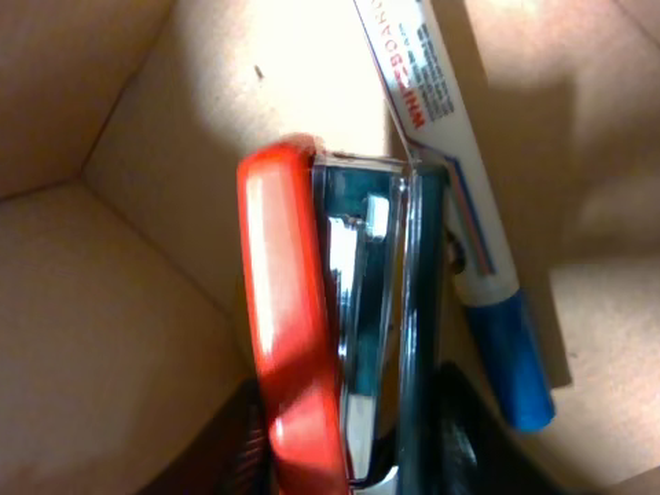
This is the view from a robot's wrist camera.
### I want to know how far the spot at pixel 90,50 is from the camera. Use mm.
Estimated at 102 mm.

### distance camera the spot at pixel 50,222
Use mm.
Somewhere near 126 mm.

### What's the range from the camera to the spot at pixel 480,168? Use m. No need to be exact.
I'd say 0.09 m.

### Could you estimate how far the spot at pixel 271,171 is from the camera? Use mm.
Depth: 73 mm.

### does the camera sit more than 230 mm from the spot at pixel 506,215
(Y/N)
N

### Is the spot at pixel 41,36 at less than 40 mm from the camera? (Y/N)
N

